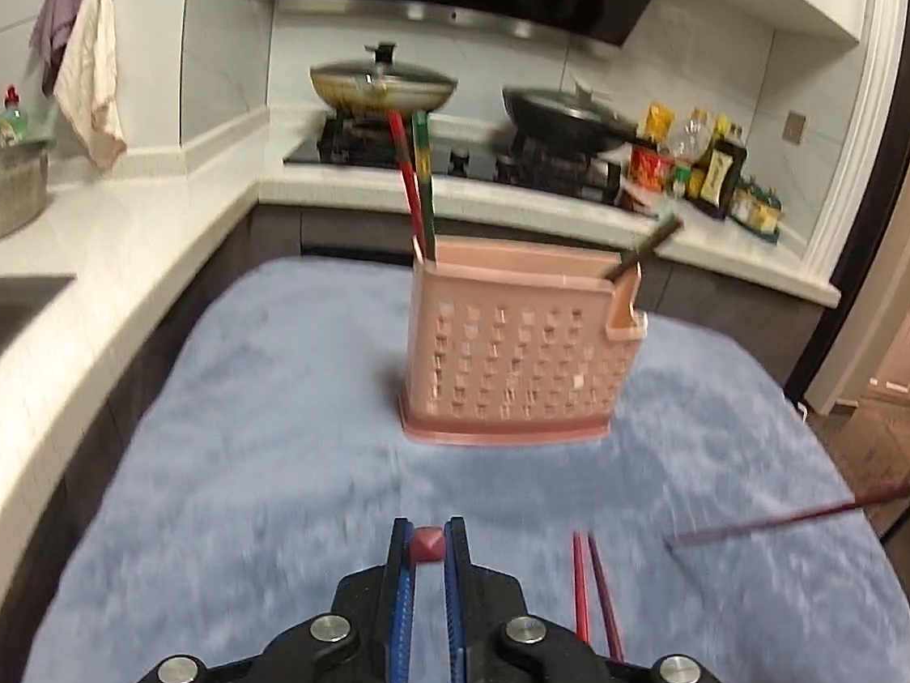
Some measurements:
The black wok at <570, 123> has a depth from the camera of 88.9 centimetres.
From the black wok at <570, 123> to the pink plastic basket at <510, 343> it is 79.7 centimetres.
